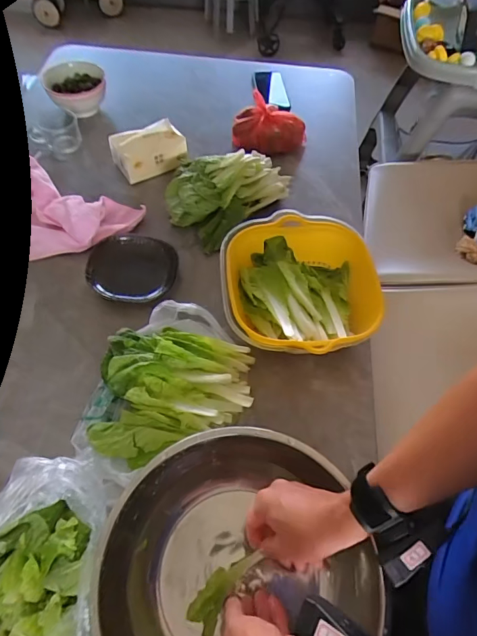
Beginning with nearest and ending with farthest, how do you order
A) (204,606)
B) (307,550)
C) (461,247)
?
1. (307,550)
2. (204,606)
3. (461,247)

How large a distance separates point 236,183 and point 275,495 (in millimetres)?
523

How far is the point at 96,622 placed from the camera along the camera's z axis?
417mm

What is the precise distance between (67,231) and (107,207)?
3.86 inches

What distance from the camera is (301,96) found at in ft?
3.51

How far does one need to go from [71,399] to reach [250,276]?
32.7 cm

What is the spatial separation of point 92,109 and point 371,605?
102.8 centimetres

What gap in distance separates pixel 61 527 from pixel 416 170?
1336 mm

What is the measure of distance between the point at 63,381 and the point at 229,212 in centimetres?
40.0

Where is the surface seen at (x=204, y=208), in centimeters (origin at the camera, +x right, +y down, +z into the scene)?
(-6.1, -19.5, 75.4)

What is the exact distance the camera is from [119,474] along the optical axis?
0.53 meters

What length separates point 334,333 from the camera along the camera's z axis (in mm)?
627

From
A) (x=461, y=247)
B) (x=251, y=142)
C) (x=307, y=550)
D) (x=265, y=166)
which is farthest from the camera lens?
(x=461, y=247)

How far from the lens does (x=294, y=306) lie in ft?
2.10

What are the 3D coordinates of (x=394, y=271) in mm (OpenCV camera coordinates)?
(409, -122, 1114)

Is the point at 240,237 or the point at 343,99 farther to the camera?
the point at 343,99

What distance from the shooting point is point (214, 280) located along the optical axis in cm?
73.4

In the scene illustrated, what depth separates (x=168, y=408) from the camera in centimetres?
56.7

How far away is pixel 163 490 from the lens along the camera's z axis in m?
0.53

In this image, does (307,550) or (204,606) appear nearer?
(307,550)

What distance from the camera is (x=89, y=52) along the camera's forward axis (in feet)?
3.19

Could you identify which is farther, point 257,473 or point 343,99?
point 343,99

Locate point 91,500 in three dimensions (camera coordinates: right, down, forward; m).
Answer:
(-0.160, 0.199, 0.463)
